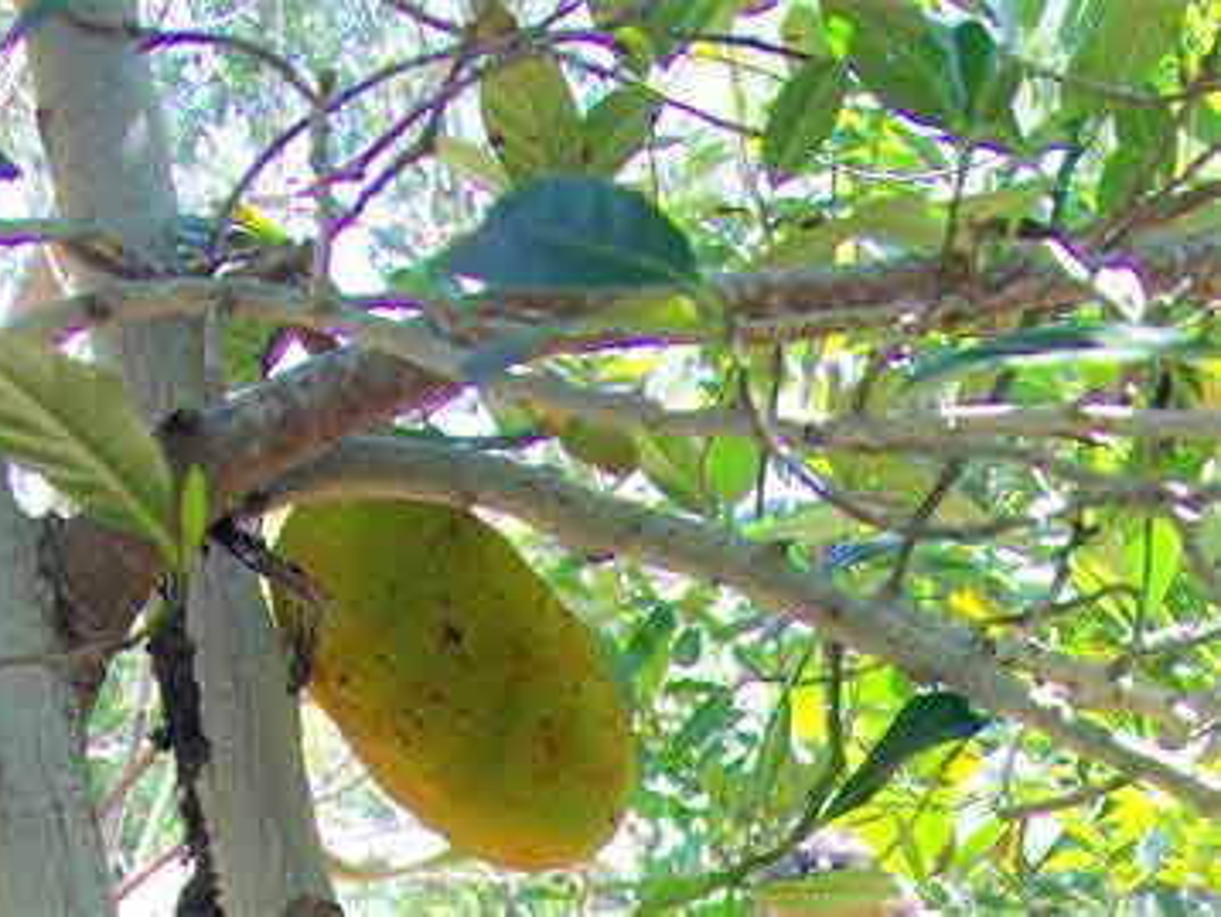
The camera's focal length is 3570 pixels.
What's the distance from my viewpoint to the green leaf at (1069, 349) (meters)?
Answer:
Relative to the camera, the green leaf at (1069, 349) sits at a depth of 1.53 meters.
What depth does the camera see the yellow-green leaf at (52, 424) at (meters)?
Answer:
From the lens, the yellow-green leaf at (52, 424) is about 1.65 meters away.
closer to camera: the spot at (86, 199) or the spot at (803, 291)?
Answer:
When the spot at (86, 199) and the spot at (803, 291) are compared by distance to the camera, the closer is the spot at (803, 291).
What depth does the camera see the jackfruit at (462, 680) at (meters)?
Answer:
From the viewpoint of this photo, the jackfruit at (462, 680) is 2.42 meters away.
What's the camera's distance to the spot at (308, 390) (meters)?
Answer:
Seen from the camera, the spot at (308, 390) lies at a depth of 1.93 meters.
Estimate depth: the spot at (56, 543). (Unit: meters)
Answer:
The camera's distance to the spot at (56, 543) comes out to 1.92 meters.
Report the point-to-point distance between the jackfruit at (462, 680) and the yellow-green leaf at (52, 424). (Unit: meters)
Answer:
The straight-line distance between the jackfruit at (462, 680) and the yellow-green leaf at (52, 424) is 0.81 meters.
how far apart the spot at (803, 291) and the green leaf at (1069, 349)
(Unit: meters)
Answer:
The green leaf at (1069, 349) lies at a distance from the spot at (803, 291) of about 0.35 meters.
